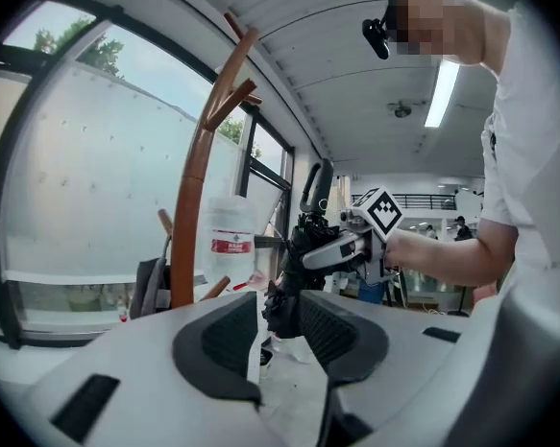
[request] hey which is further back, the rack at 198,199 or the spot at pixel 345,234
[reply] spot at pixel 345,234
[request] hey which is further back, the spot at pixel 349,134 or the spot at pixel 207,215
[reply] spot at pixel 349,134
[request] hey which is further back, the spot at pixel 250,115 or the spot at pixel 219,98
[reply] spot at pixel 250,115
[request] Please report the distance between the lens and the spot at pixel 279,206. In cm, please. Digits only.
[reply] 207.9
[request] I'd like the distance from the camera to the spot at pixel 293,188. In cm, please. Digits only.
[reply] 203.4
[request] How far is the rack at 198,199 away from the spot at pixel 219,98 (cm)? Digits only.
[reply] 17.3
